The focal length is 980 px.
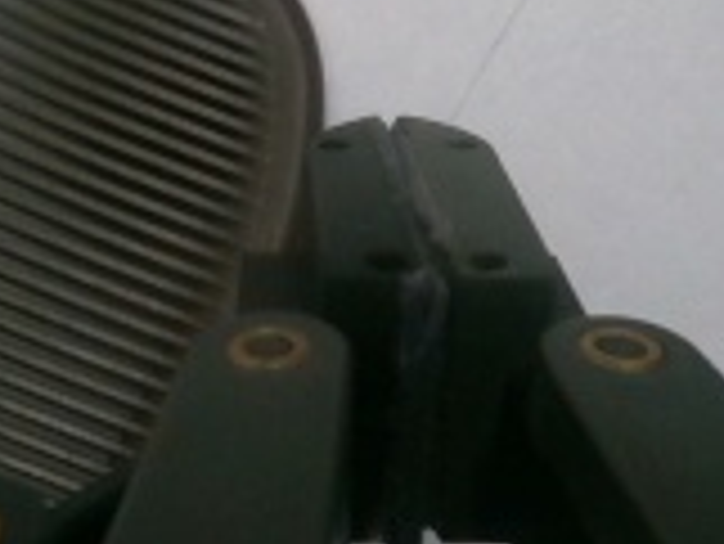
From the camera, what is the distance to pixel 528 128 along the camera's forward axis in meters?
0.131

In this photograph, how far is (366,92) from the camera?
5.00 inches

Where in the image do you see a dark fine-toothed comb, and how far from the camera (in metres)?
[24, 231], 0.111 metres

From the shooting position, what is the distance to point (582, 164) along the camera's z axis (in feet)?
0.434

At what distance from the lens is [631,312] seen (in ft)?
0.424

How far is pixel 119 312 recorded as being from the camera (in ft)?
0.363

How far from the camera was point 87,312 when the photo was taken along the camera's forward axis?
11.0 cm

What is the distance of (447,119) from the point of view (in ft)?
0.423

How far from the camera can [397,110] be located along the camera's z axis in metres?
0.127
